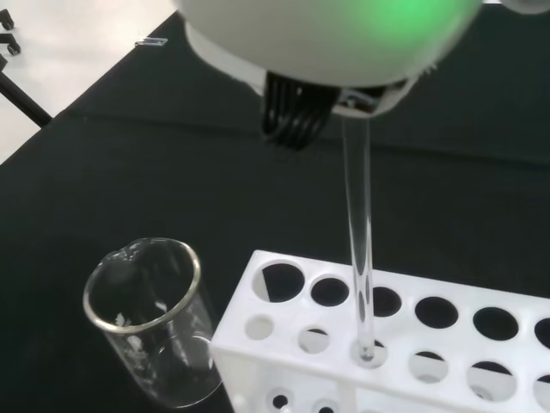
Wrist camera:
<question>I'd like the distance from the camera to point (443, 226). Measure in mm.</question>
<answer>438 millimeters</answer>
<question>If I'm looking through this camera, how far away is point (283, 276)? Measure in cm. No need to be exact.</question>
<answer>38 centimeters</answer>
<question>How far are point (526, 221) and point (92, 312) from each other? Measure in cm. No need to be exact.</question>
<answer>34 centimeters</answer>
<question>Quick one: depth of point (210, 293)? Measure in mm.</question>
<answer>417 millimeters</answer>
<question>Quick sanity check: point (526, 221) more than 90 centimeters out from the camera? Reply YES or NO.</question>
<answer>NO</answer>
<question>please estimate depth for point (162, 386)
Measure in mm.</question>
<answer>331 millimeters</answer>
